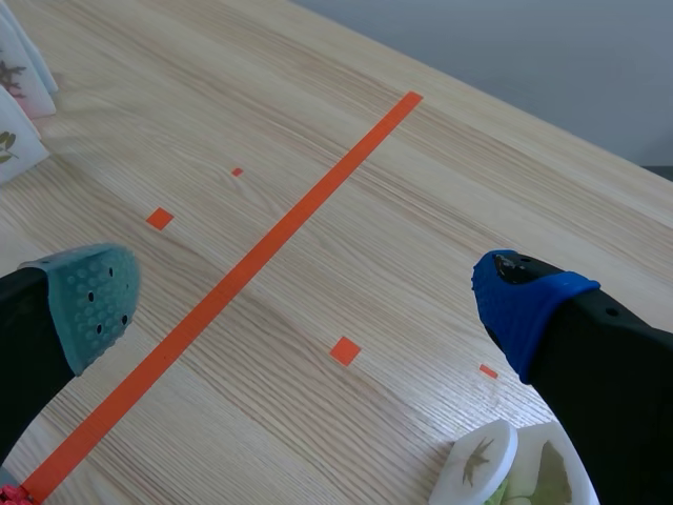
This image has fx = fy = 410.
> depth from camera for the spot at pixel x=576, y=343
7.8 cm, roughly.
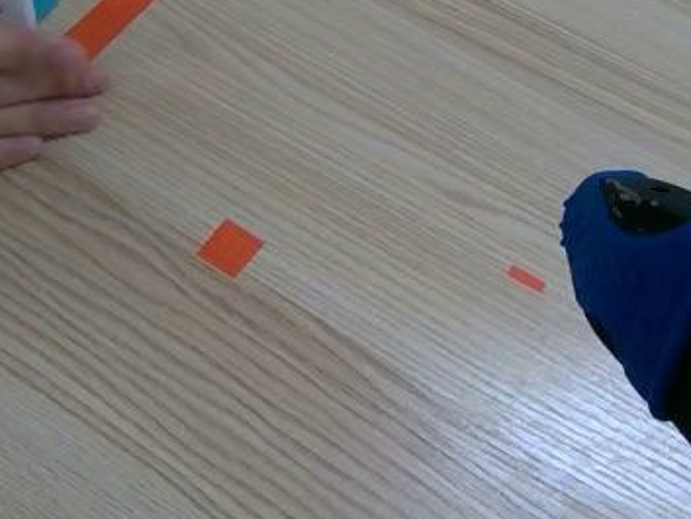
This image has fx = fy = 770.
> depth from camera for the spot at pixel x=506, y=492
28.3 cm, roughly.
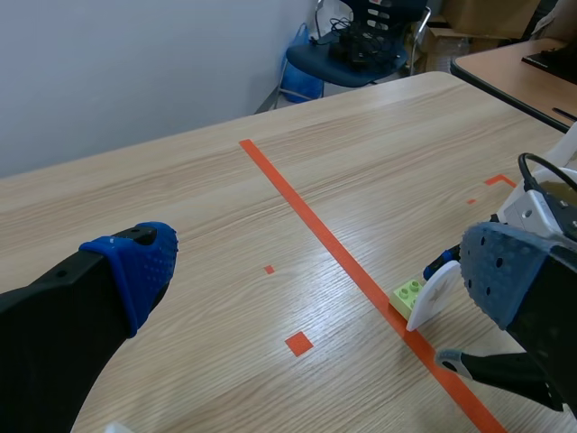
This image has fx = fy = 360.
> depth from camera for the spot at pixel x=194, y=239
41.5 cm, roughly.
